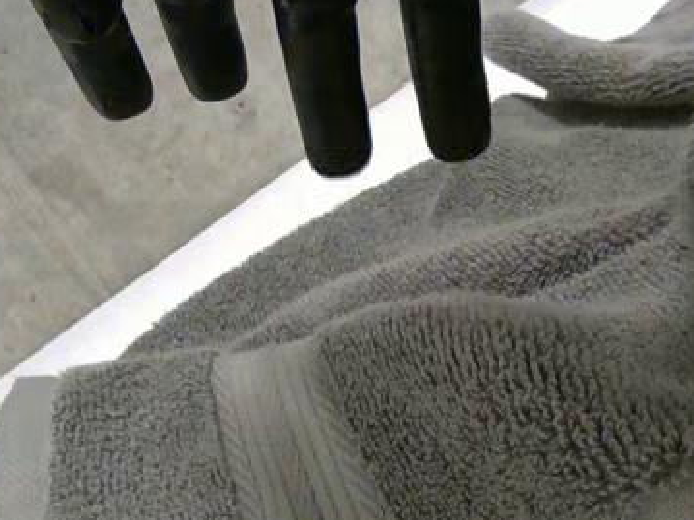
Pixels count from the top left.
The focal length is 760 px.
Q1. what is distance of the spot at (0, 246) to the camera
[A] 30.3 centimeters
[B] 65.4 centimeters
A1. B

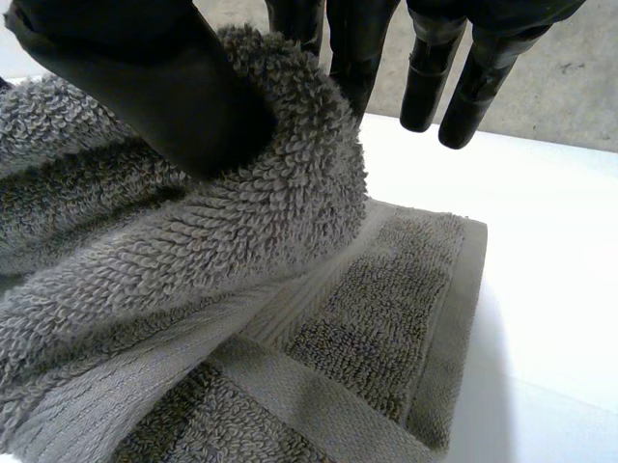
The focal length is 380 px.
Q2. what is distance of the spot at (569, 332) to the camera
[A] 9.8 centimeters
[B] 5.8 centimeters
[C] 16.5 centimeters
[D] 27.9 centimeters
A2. D

